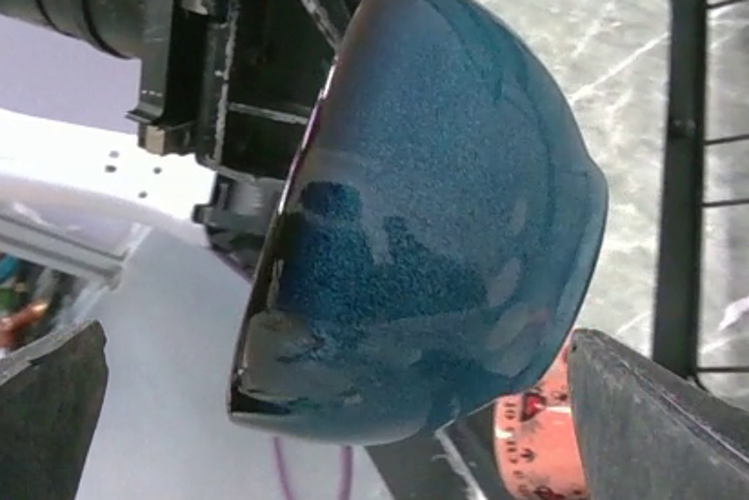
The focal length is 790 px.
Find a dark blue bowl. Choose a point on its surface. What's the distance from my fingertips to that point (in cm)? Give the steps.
Where the fingertips would meet: pixel (332, 341), depth ≈ 14.9 cm
Dark blue bowl: pixel (431, 246), depth ≈ 15.2 cm
Ahead = object depth - fingertip depth = 15.2 - 14.9 = 0.3 cm
Right of the fingertips ≈ 1.9 cm
Down from the fingertips ≈ -1.8 cm
Straight-line distance = √(ahead² + right² + down²) = √(0.3² + 1.9² + (-1.8)²) = 2.6 cm
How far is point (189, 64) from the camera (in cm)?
24.7
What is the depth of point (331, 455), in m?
0.574
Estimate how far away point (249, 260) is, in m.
0.529
